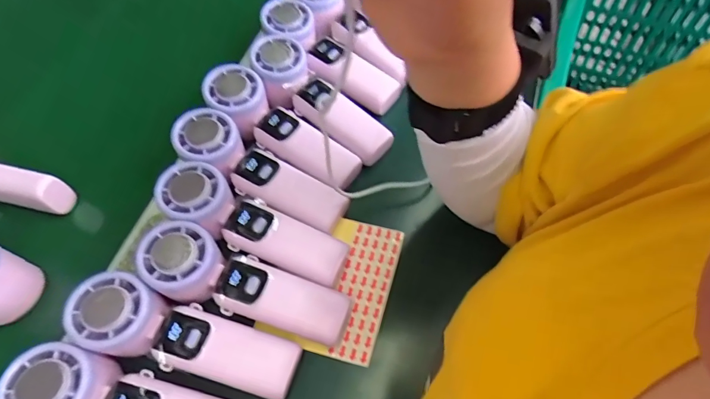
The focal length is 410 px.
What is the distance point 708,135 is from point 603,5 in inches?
23.51

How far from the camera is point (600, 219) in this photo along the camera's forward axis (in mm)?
208

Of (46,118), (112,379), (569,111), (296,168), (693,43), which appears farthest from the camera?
(46,118)

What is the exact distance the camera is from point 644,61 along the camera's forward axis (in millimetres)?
696

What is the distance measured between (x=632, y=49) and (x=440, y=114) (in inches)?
26.21

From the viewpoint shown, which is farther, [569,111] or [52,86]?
[52,86]

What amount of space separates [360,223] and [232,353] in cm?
15.3

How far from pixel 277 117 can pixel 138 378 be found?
0.808 feet

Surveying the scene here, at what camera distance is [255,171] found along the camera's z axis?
1.246 feet

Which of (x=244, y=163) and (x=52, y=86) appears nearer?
(x=244, y=163)

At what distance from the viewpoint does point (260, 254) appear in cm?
35.0

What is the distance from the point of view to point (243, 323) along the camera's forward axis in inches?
12.87

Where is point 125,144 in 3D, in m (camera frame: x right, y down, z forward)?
(-0.401, -0.096, 0.759)

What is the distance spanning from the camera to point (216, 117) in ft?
1.275

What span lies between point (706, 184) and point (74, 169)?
34.05 inches

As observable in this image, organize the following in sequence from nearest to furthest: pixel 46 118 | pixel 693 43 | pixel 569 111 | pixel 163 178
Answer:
pixel 569 111 → pixel 163 178 → pixel 693 43 → pixel 46 118

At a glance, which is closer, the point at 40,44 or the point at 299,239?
the point at 299,239

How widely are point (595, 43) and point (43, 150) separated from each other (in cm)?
96.5

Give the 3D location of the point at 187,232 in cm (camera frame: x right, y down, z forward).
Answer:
(-13.0, 2.6, 33.3)

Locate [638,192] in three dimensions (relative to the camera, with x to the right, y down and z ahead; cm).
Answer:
(14.3, -0.4, 19.8)

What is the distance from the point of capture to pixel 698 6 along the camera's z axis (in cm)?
58.7

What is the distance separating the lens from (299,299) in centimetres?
33.0

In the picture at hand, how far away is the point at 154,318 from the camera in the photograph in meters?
0.322
